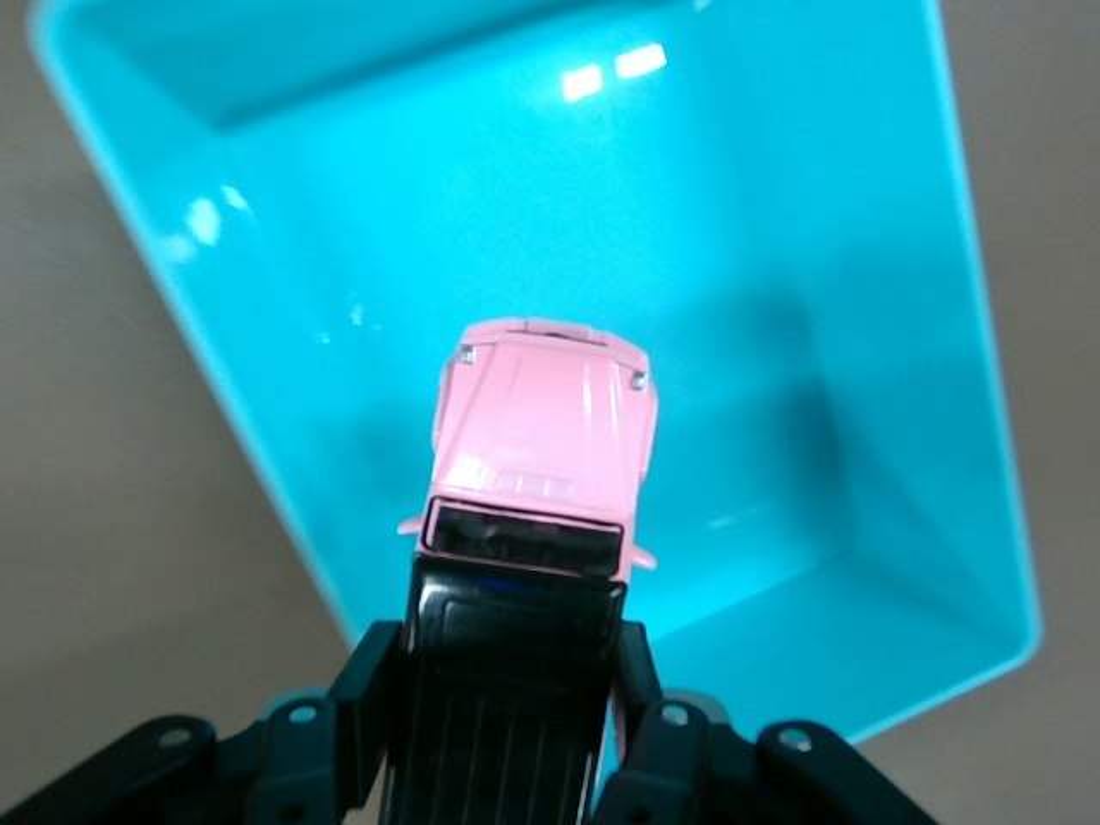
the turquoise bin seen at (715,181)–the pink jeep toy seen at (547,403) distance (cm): 19
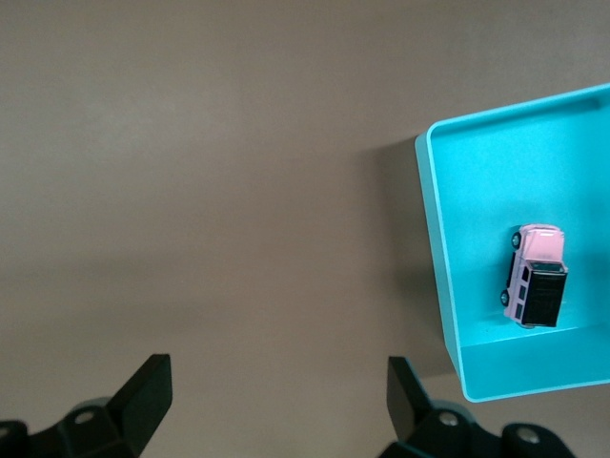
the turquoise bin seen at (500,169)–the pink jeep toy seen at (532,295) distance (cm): 16
